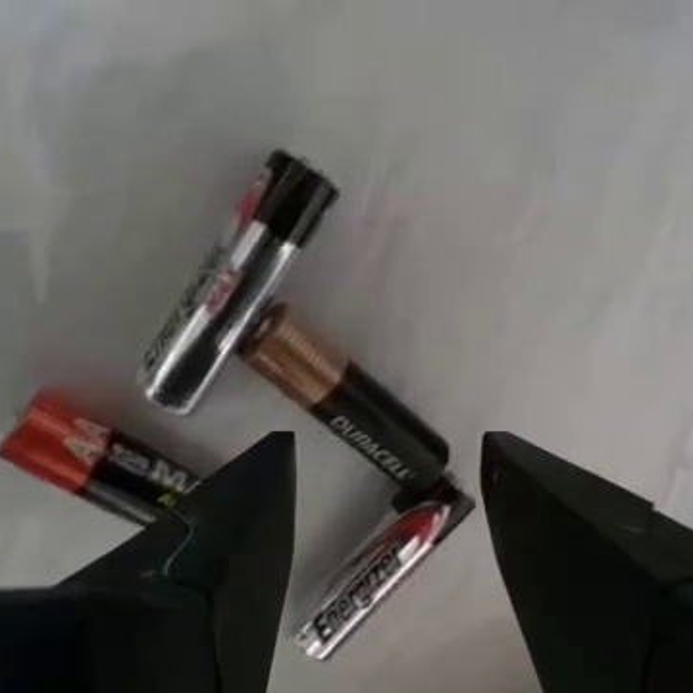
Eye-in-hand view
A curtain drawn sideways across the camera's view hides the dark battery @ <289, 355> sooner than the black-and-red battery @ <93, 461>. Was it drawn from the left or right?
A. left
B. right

B. right

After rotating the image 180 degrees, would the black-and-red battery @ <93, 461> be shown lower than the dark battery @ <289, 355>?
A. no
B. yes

A. no

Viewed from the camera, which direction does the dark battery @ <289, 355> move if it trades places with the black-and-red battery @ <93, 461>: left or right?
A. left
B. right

A. left

